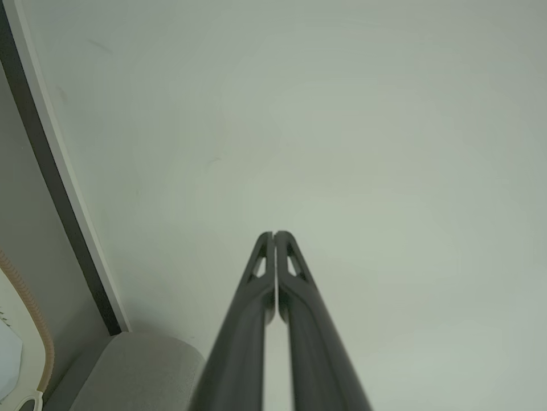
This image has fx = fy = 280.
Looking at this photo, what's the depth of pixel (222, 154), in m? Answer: 0.57
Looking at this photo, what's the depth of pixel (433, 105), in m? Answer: 0.52
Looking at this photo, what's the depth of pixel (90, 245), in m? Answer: 0.66
